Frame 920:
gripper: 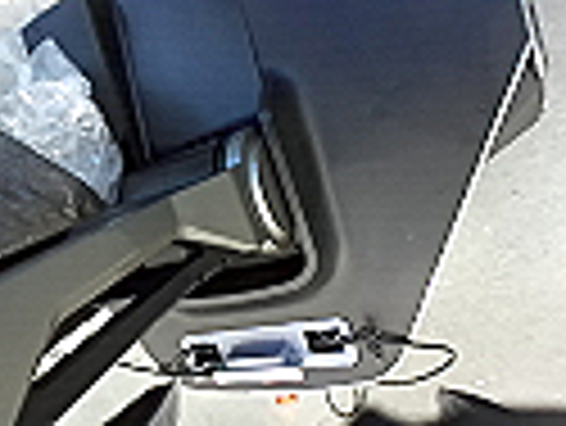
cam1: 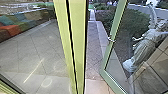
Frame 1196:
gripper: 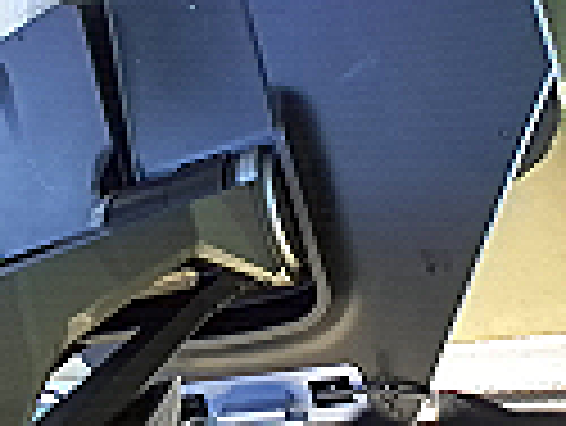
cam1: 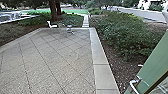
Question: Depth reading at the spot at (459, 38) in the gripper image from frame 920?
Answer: 36.2 centimetres

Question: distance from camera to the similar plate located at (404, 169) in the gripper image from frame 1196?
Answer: 36.5 centimetres

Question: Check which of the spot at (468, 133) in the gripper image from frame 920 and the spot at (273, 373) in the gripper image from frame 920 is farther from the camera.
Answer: the spot at (273, 373) in the gripper image from frame 920

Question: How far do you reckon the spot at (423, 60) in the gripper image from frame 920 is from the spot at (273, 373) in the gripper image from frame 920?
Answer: 35.0 centimetres

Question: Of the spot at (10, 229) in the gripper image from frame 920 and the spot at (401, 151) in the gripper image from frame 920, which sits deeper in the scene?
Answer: the spot at (401, 151) in the gripper image from frame 920

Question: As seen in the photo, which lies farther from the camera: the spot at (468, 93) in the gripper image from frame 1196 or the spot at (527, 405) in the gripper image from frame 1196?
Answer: the spot at (527, 405) in the gripper image from frame 1196

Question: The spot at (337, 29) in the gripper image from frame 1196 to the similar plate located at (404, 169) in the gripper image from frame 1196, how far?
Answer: 14.0 centimetres

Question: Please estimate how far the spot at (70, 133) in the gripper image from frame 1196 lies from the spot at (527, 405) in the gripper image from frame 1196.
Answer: 73.7 centimetres

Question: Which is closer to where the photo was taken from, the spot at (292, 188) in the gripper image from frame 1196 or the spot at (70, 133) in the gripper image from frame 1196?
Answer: the spot at (292, 188) in the gripper image from frame 1196

